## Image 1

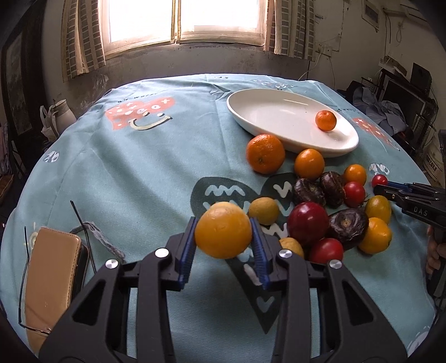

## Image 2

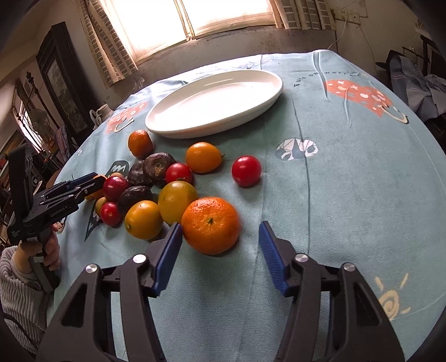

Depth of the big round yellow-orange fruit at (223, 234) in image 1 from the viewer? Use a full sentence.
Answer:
The estimated depth of the big round yellow-orange fruit at (223, 234) in image 1 from the camera is 9.2 centimeters.
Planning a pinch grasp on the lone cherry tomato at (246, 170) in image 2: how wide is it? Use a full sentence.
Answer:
The breadth of the lone cherry tomato at (246, 170) in image 2 is about 2.8 centimeters.
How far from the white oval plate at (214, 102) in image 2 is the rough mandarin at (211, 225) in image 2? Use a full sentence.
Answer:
The rough mandarin at (211, 225) in image 2 and the white oval plate at (214, 102) in image 2 are 26.3 centimeters apart.
